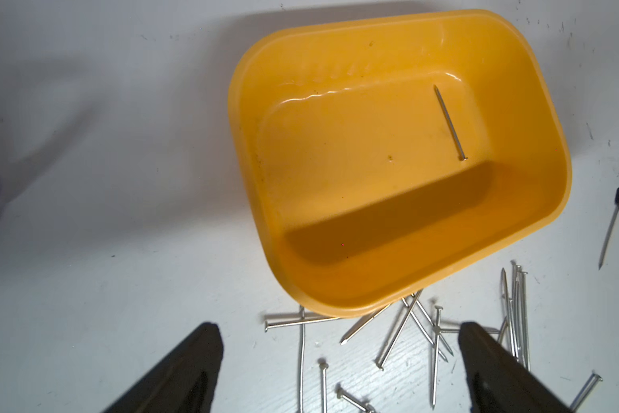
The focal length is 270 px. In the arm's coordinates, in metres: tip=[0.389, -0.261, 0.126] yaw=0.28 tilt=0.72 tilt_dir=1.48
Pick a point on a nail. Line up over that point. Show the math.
Nail: at (382, 359)
Where the gripper would land: (314, 302)
Error right in the image ≈ 0.067 m
Error up in the image ≈ -0.055 m
Image right, in the arm's axes = (cos(yaw), sin(yaw)) = (cos(0.28), sin(0.28)) = (0.961, 0.276)
Image up, in the arm's axes = (-sin(yaw), cos(yaw)) = (-0.276, 0.961)
Move = error right * image right + error up * image up = 0.067 * (0.961, 0.276) + (-0.055) * (-0.276, 0.961) = (0.080, -0.034) m
New position = tip + move = (0.389, -0.261) + (0.080, -0.034) = (0.469, -0.295) m
Distance to move = sqrt(0.080^2 + (-0.034)^2) = 0.087 m
Already lined up (within 0.02 m)? 0.087 >= 0.02, so no
